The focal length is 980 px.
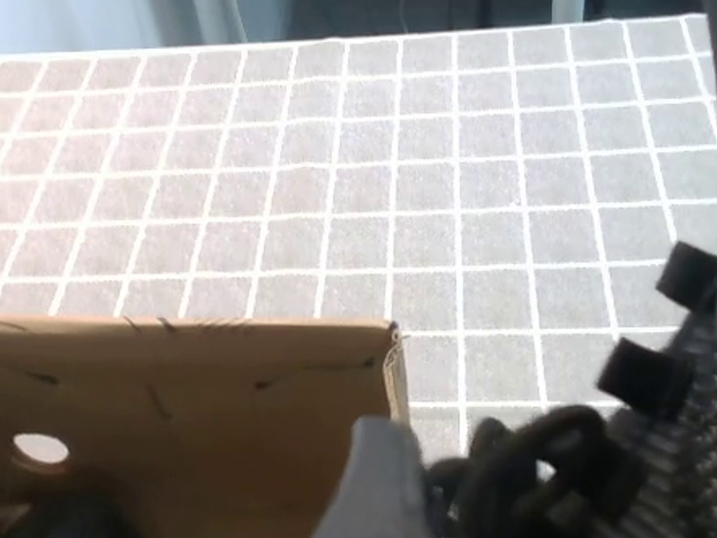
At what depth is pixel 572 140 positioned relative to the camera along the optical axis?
0.615 m

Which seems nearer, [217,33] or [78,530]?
[78,530]

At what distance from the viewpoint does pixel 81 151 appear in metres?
0.661

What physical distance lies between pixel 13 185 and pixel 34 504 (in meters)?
0.289

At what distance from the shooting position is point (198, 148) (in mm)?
651

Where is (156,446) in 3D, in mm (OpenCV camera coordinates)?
(-85, 74, 407)

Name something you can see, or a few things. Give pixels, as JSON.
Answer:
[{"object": "laces", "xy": [533, 499]}]

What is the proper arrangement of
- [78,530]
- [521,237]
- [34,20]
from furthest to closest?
[34,20]
[521,237]
[78,530]

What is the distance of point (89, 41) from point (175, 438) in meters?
0.763

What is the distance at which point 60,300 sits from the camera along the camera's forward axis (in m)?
0.562

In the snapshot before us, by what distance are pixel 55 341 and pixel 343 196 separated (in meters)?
0.276

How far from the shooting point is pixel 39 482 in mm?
418

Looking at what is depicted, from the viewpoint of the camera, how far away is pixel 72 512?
1.327ft

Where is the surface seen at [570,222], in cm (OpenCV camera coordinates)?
(11.9, -2.6, 56.4)

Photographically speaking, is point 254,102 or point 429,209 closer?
point 429,209

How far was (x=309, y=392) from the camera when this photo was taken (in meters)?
0.372

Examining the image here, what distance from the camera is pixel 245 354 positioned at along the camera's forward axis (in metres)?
0.356

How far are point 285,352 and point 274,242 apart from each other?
231 mm
